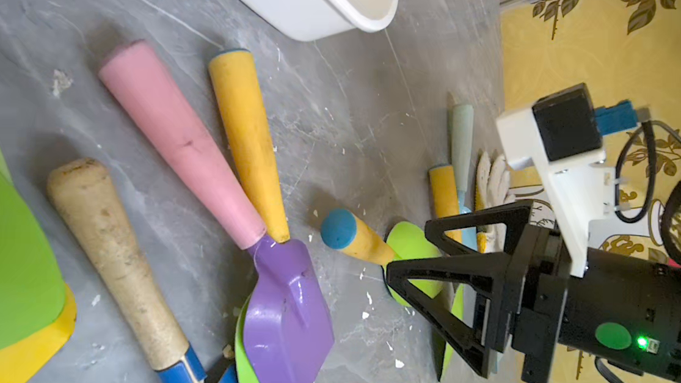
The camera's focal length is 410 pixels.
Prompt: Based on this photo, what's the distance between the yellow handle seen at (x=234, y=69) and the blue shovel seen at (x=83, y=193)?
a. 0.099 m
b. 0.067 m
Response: a

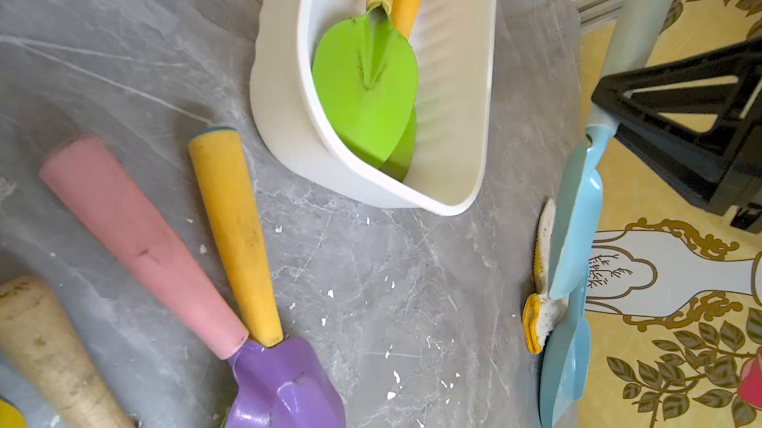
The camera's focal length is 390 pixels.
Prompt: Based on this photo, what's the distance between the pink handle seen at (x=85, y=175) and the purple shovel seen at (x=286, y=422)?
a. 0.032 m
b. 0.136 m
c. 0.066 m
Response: b

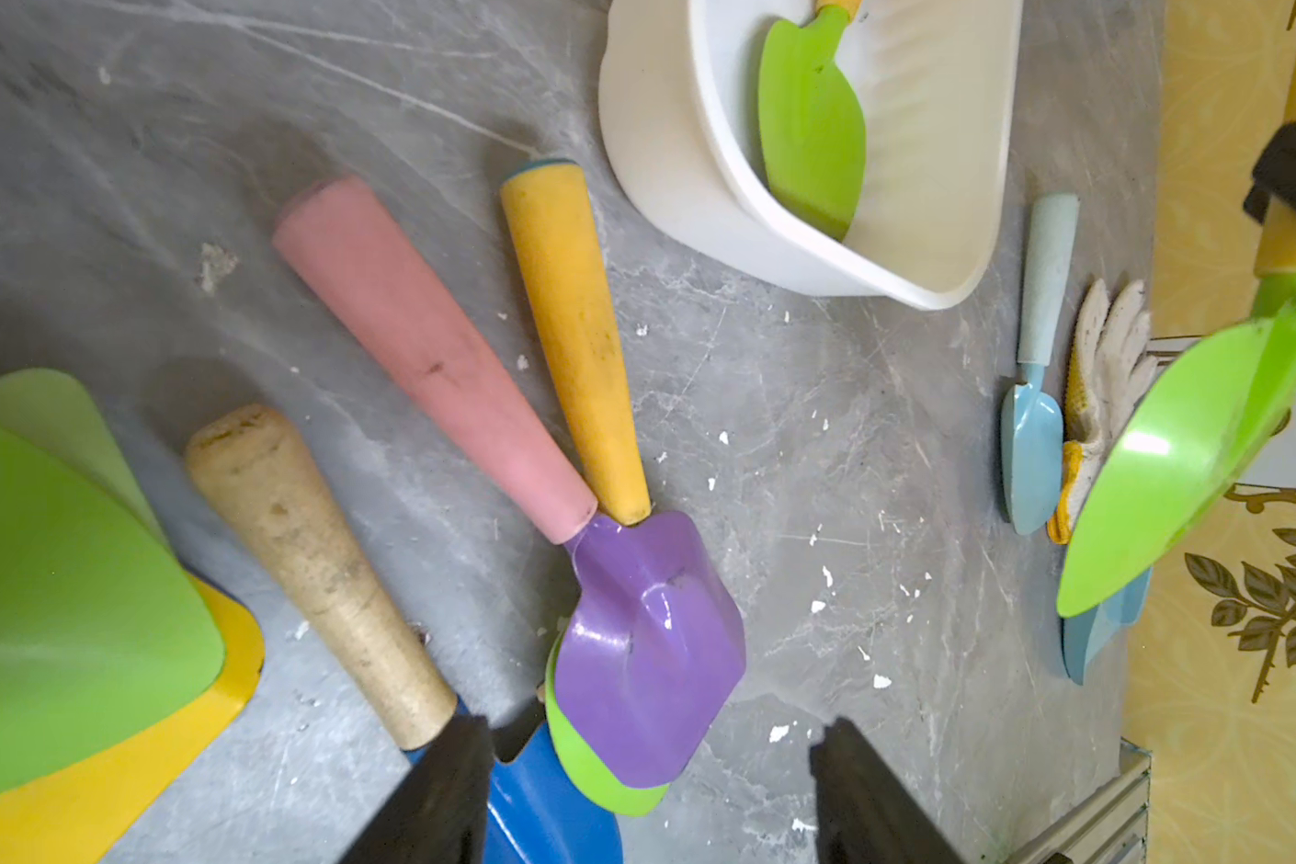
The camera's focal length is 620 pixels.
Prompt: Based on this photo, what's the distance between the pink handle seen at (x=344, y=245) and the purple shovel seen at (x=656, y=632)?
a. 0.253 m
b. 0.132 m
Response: b

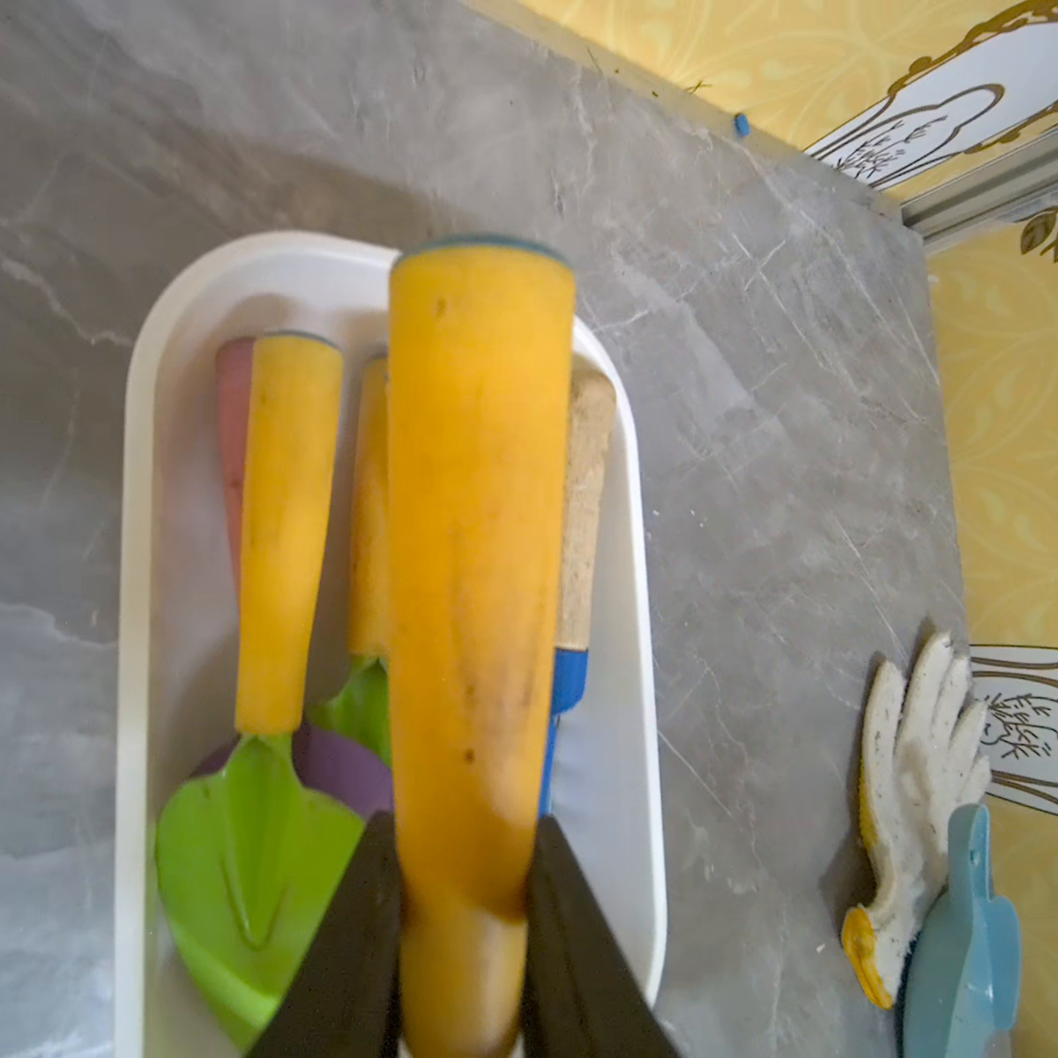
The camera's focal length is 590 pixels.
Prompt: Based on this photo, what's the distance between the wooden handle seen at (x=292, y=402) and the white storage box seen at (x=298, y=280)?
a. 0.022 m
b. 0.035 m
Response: b

